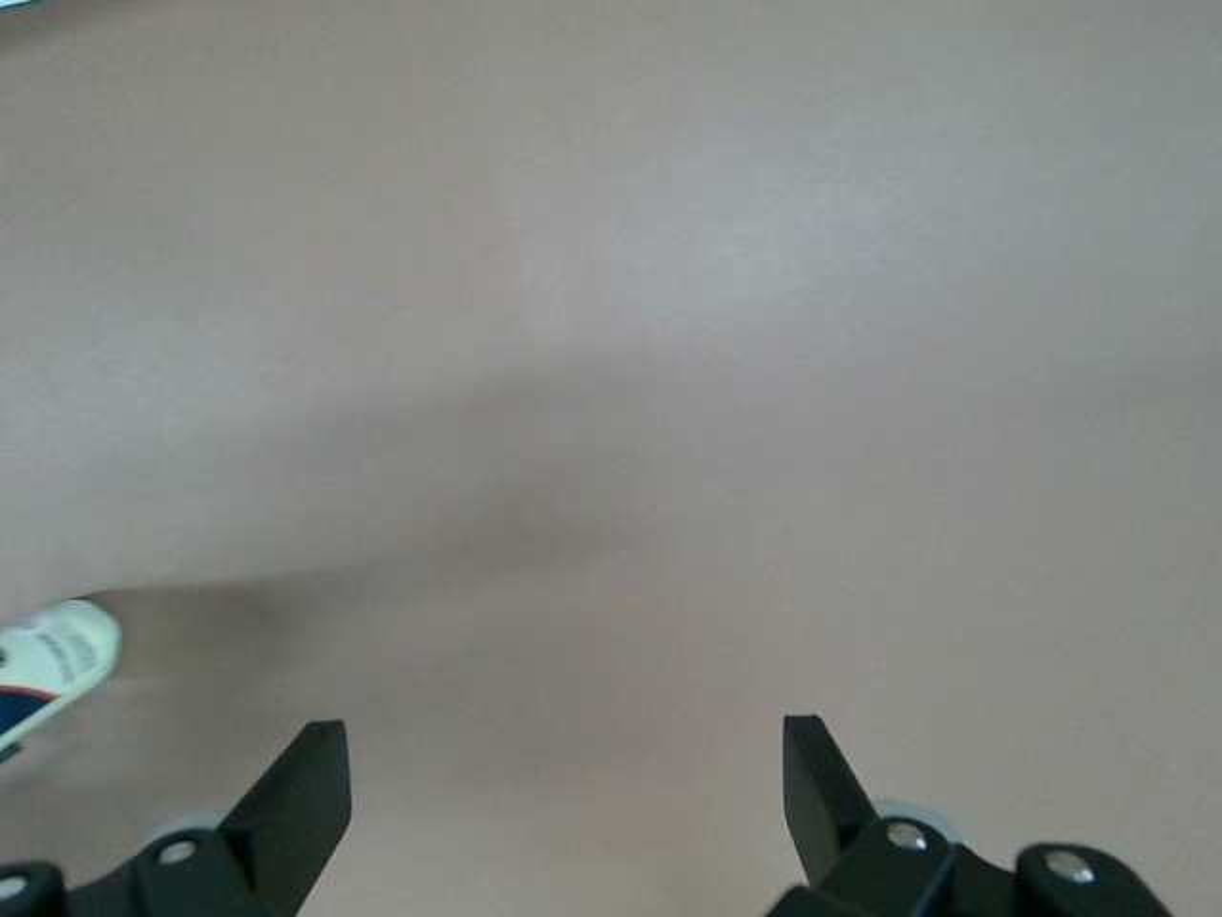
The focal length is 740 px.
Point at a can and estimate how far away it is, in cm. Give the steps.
Location: (48, 669)
Endpoints: (16, 625), (70, 702)
Apparent size = sqrt((70 - 16)^2 + (702 - 625)^2) = 94 px
True size: about 6.5 cm
Depth = focal length * true size / apparent size = 740 * 6.5 / 94 = 51.2 cm
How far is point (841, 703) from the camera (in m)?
0.58
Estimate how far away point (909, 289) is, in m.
0.52
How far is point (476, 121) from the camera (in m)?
0.51
